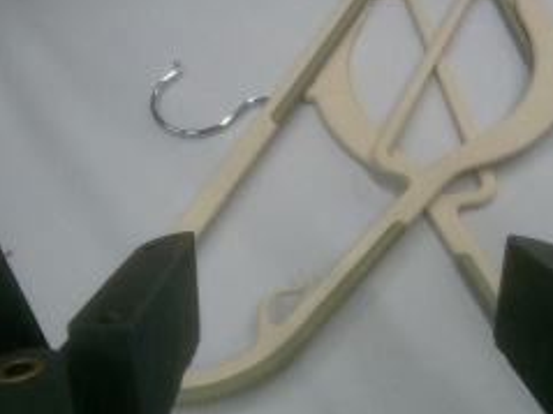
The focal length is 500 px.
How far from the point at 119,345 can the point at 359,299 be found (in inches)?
5.71

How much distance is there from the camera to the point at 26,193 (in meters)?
0.241

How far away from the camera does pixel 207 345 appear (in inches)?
7.70

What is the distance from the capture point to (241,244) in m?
0.218

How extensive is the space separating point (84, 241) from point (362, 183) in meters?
0.126

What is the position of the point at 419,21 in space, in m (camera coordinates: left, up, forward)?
(-0.081, 0.103, 0.282)

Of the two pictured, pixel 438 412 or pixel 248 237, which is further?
pixel 248 237

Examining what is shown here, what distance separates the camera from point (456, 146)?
23.6 cm

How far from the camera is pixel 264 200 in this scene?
229mm

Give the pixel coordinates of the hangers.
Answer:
[438, 163]

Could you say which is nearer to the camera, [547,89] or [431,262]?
[431,262]

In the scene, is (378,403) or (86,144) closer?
(378,403)

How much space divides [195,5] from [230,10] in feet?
0.071

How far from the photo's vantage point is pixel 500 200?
8.63 inches

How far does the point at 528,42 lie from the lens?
0.871ft

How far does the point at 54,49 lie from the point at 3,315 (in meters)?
0.151

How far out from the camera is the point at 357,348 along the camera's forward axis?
7.50 inches

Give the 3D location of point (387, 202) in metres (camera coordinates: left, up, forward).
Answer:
(-0.050, 0.002, 0.224)
